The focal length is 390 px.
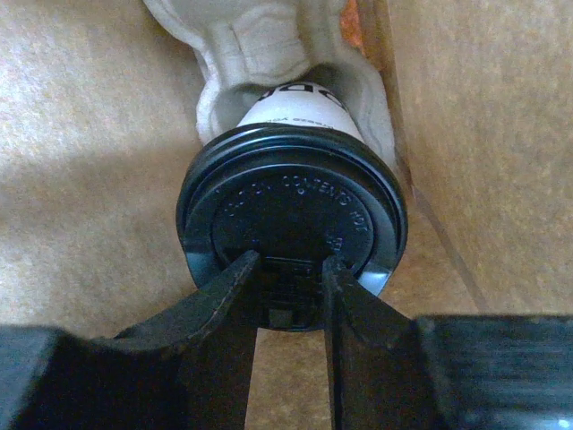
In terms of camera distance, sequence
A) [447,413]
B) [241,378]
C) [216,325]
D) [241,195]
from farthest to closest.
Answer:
[241,195] > [241,378] > [216,325] > [447,413]

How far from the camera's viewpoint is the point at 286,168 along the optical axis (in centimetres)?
12.7

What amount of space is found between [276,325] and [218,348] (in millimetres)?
70

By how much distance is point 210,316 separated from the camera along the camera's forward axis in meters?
0.085

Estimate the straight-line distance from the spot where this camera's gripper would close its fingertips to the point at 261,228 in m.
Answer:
0.018

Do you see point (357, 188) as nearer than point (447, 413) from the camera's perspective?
No

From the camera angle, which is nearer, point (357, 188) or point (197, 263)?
point (357, 188)

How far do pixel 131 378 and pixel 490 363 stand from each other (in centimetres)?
4.2

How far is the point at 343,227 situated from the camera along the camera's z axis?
0.454 feet

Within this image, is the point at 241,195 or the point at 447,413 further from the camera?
the point at 241,195

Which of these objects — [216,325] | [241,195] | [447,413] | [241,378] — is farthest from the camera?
[241,195]

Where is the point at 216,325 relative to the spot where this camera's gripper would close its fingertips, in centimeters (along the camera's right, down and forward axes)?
(-1.7, 0.6, -6.7)

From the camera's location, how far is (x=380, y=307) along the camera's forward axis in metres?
0.090

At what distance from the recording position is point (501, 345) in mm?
32

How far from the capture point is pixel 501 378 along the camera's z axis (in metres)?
0.031

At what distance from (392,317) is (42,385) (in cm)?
6.7

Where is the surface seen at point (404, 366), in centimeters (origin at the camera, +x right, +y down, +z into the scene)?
(1.2, 1.5, 3.8)

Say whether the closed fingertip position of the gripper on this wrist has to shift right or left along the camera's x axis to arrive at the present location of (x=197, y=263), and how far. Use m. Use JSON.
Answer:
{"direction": "left", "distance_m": 0.036}

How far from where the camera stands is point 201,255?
0.148 meters

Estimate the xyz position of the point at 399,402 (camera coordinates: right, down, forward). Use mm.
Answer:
(12, 20, 40)

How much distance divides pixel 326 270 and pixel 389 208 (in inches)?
1.27

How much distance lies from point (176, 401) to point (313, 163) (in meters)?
0.084

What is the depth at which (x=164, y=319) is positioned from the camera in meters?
0.085

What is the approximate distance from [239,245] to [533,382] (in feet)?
0.399

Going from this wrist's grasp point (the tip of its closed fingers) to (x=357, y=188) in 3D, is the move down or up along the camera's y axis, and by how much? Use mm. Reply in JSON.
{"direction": "up", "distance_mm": 26}

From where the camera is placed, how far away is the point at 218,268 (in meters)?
0.151

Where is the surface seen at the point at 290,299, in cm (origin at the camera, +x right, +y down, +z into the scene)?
(0.2, 3.3, 14.9)
